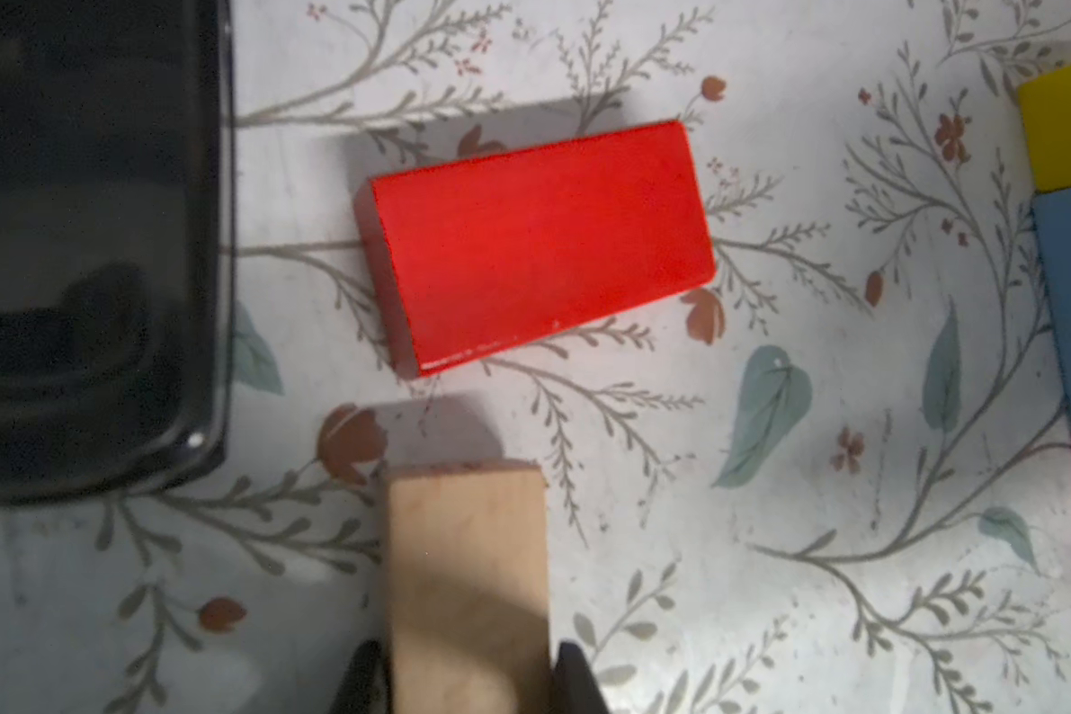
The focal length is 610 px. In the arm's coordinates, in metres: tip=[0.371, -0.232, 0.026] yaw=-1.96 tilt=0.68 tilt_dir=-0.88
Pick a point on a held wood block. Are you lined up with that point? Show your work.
Held wood block: pixel (465, 591)
Going straight down, the gripper lands at: (468, 676)
Gap right in the picture ~ -0.005 m
Gap up in the picture ~ 0.015 m
Picture right, in the arm's axes = (cos(yaw), sin(yaw)) = (cos(-1.96), sin(-1.96)) = (-0.379, -0.925)
Picture up, in the arm's axes = (-sin(yaw), cos(yaw)) = (0.925, -0.379)
Move = gap right * picture right + gap up * picture up = -0.005 * (-0.379, -0.925) + 0.015 * (0.925, -0.379) = (0.016, -0.001) m
Goal = tip + move = (0.371, -0.232) + (0.016, -0.001) = (0.387, -0.233) m
Distance to move = sqrt(0.016**2 + (-0.001)**2) = 0.016 m
Lined up (within 0.02 m)? 0.016 < 0.02, so yes
